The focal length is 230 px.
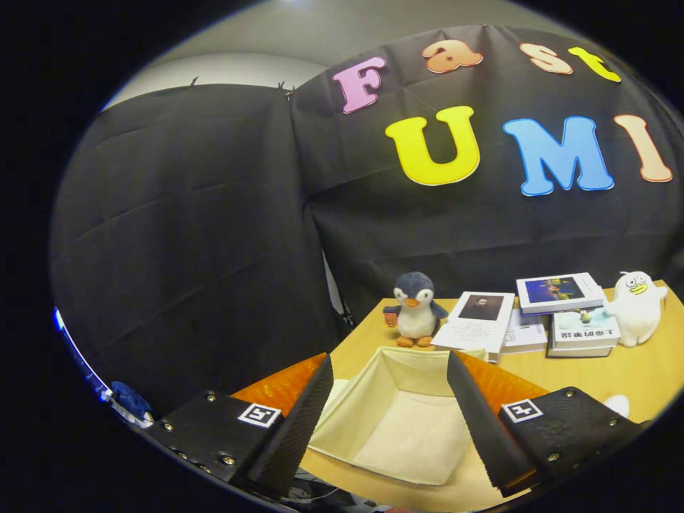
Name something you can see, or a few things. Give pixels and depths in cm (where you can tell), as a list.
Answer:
- storage box (395, 420): 32.7 cm
- plush penguin (415, 308): 54.8 cm
- white plush duck (636, 306)

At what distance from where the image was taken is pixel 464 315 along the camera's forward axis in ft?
1.74

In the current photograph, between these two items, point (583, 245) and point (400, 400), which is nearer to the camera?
point (400, 400)

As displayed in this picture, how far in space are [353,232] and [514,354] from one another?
82.5 cm

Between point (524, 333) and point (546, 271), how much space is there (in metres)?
0.37

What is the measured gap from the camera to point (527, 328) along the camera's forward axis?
0.41 metres

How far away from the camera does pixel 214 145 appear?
2.296ft

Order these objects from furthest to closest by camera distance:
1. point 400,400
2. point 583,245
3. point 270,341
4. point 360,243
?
point 360,243, point 270,341, point 583,245, point 400,400

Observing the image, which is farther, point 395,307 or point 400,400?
point 395,307

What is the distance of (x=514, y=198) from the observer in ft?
1.94

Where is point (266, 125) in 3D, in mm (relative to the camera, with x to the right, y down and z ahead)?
(-377, -677, 869)

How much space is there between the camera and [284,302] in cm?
95.8

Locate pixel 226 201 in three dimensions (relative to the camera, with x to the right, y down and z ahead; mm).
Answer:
(-442, -234, 780)

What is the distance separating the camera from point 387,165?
2.698ft

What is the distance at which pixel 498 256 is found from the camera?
27.18 inches

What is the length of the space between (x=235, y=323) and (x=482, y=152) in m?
1.11

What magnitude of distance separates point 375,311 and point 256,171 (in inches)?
31.48

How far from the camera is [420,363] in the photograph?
1.088 ft
